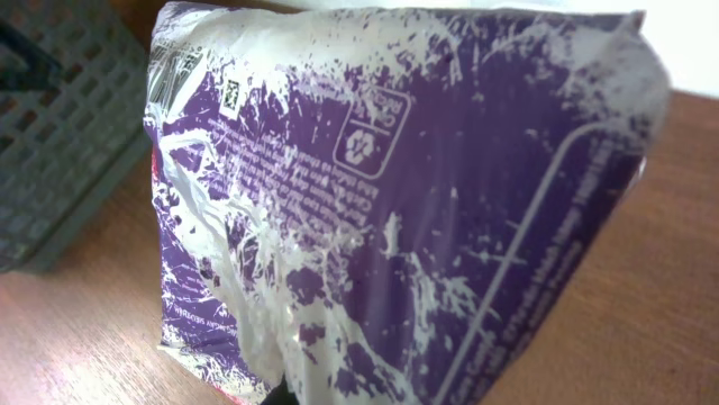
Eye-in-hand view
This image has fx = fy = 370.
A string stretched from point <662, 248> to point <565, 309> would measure 10 centimetres.
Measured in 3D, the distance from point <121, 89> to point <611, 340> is 60 centimetres.
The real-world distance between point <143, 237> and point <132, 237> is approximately 2 centimetres.
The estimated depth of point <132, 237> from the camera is 48 centimetres.
